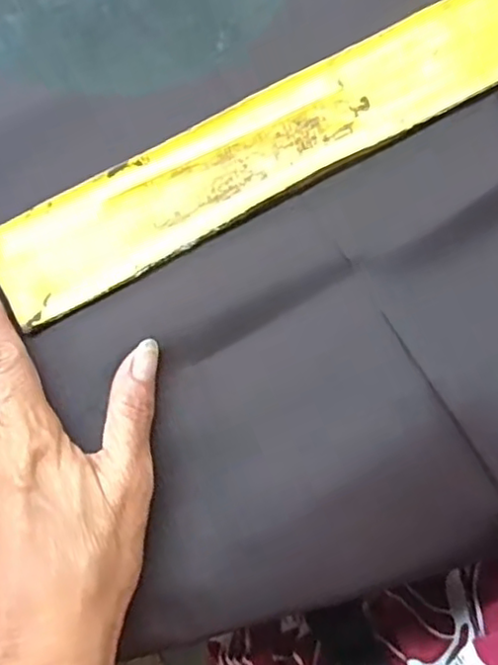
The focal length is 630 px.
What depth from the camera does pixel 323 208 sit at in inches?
10.81

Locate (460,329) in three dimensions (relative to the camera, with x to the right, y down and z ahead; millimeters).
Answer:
(91, -2, 272)

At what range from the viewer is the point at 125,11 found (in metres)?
0.284

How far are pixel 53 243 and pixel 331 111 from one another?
135 mm

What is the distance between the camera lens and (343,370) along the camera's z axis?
270mm

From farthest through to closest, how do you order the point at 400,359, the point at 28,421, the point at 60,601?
the point at 400,359
the point at 28,421
the point at 60,601

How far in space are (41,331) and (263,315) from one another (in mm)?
95

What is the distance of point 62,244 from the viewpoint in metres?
0.267

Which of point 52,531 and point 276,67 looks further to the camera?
point 276,67

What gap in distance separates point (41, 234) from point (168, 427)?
98 millimetres

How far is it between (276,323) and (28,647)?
5.79 inches

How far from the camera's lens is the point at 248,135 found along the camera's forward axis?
0.907 ft

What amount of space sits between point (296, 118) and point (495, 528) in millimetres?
196

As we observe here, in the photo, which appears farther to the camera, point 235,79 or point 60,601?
point 235,79

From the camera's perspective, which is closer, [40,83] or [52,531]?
[52,531]

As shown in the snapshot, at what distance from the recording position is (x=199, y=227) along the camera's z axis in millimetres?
270

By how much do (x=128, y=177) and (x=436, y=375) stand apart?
0.516 feet

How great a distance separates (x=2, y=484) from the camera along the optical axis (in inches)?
9.28

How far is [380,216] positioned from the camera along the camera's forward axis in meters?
0.276

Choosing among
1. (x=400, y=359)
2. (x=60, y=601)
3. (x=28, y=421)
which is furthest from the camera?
(x=400, y=359)

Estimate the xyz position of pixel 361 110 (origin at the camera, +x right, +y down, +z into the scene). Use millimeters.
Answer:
(50, -100, 277)

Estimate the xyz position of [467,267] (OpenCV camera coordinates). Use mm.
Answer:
(95, -29, 273)

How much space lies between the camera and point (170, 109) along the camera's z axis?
28.6 centimetres
